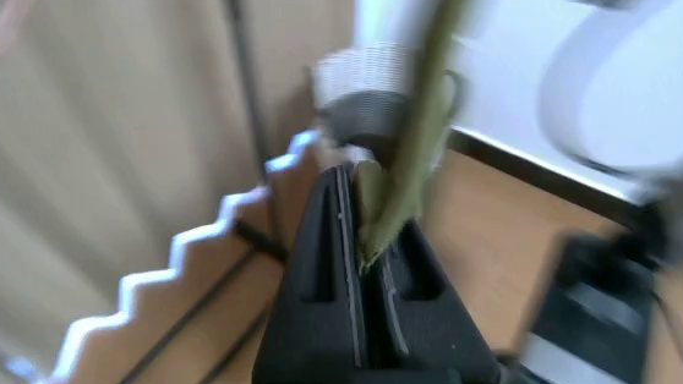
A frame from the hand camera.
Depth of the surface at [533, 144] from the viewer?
1.35 metres.
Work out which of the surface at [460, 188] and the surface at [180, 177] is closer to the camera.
The surface at [180, 177].
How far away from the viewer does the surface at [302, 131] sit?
1.43 metres.
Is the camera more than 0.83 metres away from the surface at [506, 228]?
Yes.
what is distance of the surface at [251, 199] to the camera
1.30 metres.
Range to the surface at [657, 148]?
1.16 metres.
